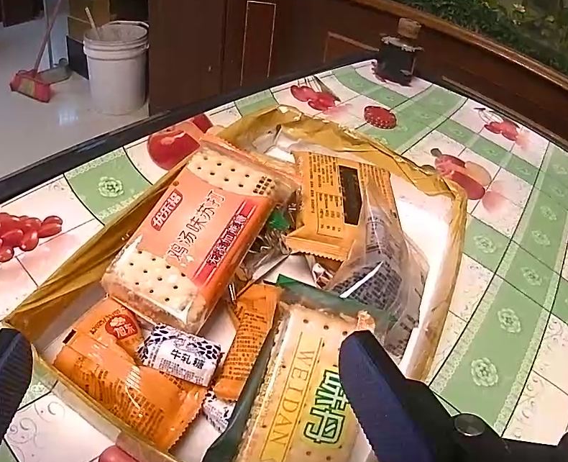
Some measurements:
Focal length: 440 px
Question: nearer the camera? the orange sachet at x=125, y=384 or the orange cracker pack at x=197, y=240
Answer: the orange sachet

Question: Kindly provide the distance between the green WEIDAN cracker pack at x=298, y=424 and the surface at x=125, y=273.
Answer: 4.6 inches

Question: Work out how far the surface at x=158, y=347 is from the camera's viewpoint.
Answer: 7.5 inches

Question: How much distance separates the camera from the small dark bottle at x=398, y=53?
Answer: 23.1 inches

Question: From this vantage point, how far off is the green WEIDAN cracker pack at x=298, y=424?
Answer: 6.8 inches

